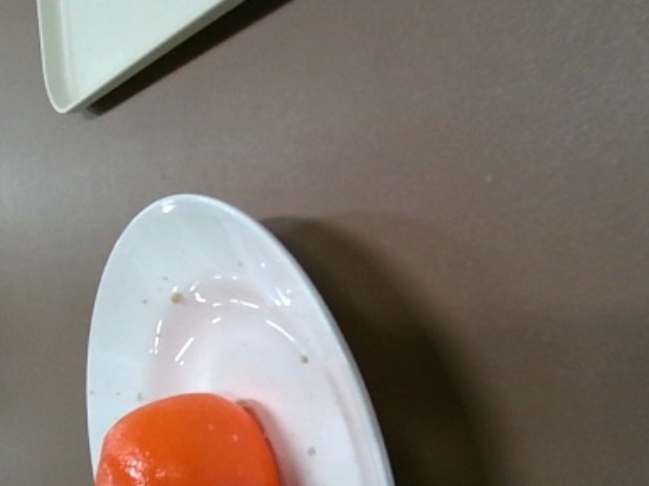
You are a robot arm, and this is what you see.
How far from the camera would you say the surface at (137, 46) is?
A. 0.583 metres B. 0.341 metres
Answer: B
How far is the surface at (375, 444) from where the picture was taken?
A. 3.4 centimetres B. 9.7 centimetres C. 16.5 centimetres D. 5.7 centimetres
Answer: C
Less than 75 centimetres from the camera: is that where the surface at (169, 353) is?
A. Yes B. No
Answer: A
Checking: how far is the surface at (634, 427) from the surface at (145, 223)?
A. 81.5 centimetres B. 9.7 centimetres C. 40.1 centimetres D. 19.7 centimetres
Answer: D
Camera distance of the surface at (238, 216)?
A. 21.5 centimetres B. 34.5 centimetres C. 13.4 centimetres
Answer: A
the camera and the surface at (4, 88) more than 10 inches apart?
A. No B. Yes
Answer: B
